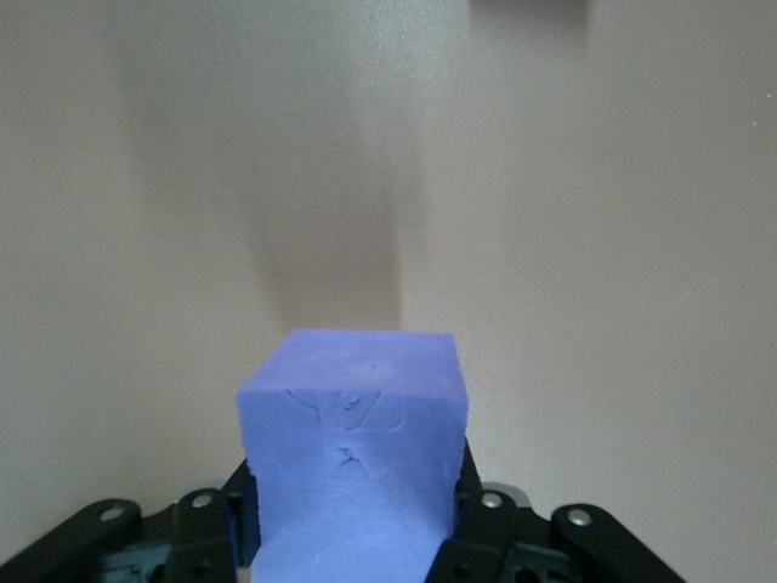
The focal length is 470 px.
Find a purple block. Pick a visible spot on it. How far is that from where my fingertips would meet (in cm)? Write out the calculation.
Where the fingertips would meet: pixel (362, 474), depth ≈ 16.4 cm
Purple block: pixel (355, 415), depth ≈ 11.9 cm
Ahead = object depth − fingertip depth = 11.9 − 16.4 = -4.5 cm
Right of the fingertips ≈ 0.1 cm
Down from the fingertips ≈ -3.2 cm
Straight-line distance = √(ahead² + right² + down²) = √((-4.5)² + 0.1² + (-3.2)²) = 5.5 cm
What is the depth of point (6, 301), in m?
0.252
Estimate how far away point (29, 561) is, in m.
0.091
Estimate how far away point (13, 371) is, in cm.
25.8
